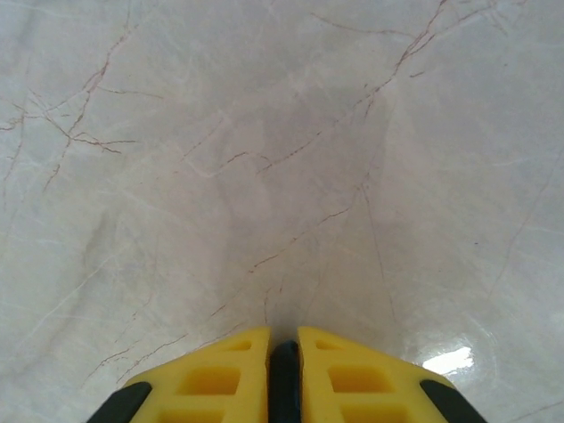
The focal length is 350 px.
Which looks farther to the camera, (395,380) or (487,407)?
(487,407)

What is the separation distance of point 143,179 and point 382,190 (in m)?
0.059

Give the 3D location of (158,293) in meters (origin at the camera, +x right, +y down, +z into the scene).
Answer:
(-0.034, 0.022, 0.094)

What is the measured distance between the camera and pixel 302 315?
3.60 inches

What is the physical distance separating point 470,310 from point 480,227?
0.021 metres

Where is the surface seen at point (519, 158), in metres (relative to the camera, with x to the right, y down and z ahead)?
(0.053, -0.012, 0.078)

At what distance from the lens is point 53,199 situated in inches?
3.62

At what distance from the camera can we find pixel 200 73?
0.267 feet

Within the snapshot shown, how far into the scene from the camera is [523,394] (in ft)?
0.295

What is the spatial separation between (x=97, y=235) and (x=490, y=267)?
10.0 centimetres

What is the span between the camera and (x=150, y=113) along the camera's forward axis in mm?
84

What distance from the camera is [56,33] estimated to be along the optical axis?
0.271 ft

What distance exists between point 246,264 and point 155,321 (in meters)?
0.032

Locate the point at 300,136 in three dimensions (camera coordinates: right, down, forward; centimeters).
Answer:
(0.4, -1.7, 8.2)

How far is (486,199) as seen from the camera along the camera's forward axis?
0.081 m

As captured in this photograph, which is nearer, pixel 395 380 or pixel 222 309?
pixel 395 380

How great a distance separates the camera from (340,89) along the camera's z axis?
7.9cm

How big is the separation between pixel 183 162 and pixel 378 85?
0.161 ft

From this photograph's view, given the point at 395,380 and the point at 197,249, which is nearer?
the point at 395,380

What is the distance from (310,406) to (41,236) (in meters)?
0.084

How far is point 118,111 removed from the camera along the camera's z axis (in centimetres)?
8.5
